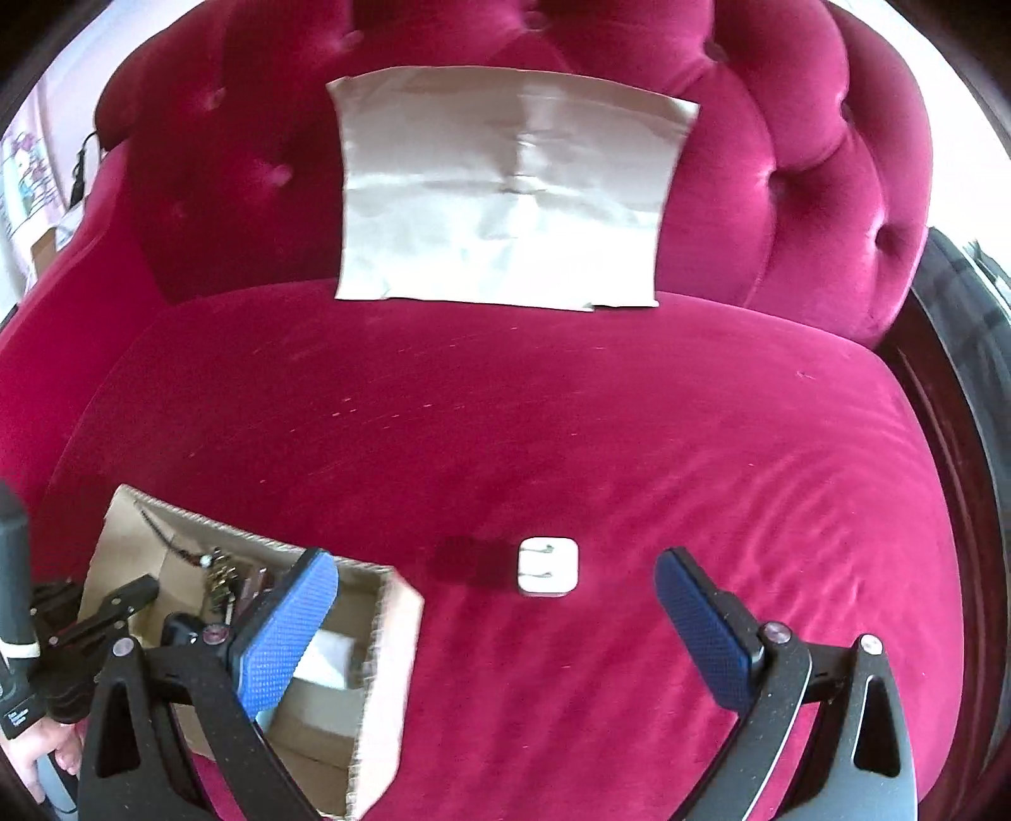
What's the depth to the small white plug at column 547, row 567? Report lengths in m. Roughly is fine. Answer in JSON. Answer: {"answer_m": 0.18}
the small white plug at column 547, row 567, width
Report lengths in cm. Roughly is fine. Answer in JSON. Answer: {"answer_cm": 3}
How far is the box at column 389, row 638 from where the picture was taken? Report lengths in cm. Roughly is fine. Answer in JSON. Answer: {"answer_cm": 14}
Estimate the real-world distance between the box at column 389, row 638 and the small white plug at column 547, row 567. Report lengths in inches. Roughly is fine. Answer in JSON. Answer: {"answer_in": 3}
